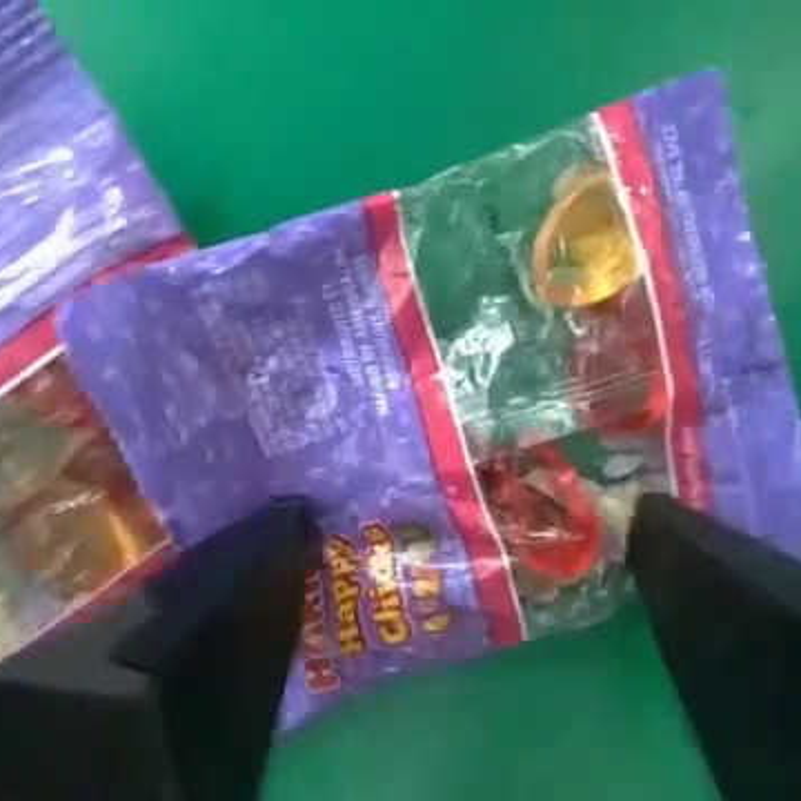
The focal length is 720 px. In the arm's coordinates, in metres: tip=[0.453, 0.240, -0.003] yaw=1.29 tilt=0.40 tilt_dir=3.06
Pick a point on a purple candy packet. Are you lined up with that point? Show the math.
Purple candy packet: at (472, 357)
Spot straight below the gripper: (482, 532)
Offset right in the image ~ -0.001 m
Offset up in the image ~ 0.026 m
Image right, in the arm's axes = (cos(yaw), sin(yaw)) = (cos(1.29), sin(1.29)) = (0.277, 0.961)
Image up, in the arm's axes = (-sin(yaw), cos(yaw)) = (-0.961, 0.277)
Move = offset right * image right + offset up * image up = -0.001 * (0.277, 0.961) + 0.026 * (-0.961, 0.277) = (-0.025, 0.006) m
New position = tip + move = (0.453, 0.240) + (-0.025, 0.006) = (0.428, 0.246) m
Distance to move = sqrt((-0.025)**2 + 0.006**2) = 0.026 m
Lined up (within 0.02 m)? 0.026 >= 0.02, so no
